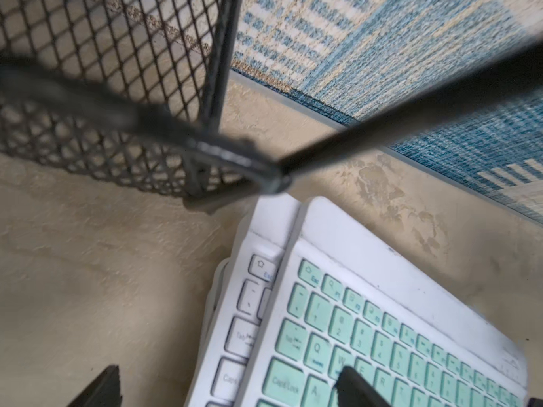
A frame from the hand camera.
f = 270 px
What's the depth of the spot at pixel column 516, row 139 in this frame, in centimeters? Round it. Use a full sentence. Judging by eye, the spot at pixel column 516, row 139 is 31 cm from the camera.
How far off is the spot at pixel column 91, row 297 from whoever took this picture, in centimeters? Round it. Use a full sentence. From where the picture was taken, the spot at pixel column 91, row 297 is about 12 cm away.
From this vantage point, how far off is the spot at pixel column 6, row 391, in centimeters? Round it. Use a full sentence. The camera is separated from the spot at pixel column 6, row 391 by 10 cm.
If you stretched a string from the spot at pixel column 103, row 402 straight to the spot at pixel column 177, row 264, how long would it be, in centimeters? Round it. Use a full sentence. Measured point to point, the spot at pixel column 103, row 402 and the spot at pixel column 177, row 264 are 8 cm apart.
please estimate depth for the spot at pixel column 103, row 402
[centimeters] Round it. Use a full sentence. The camera depth at the spot at pixel column 103, row 402 is 7 cm.
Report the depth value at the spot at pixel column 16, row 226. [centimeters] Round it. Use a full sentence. Measured from the camera, the spot at pixel column 16, row 226 is 11 cm away.
